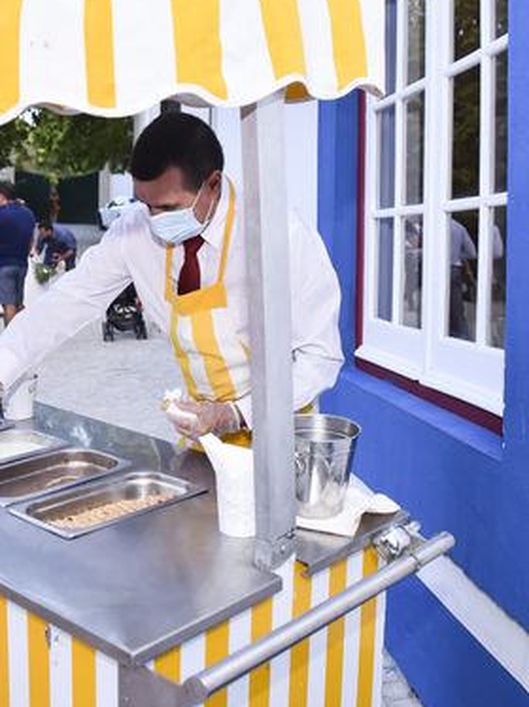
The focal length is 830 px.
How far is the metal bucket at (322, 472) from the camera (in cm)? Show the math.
Edges: (325, 413), (325, 519)
Physical span ≈ 22.9 cm
Span in pixels = 519 - 413 = 106 px
Distance from the camera = focal length * physical span / span in pixels = 830 * 22.9 / 106 = 179.3 cm
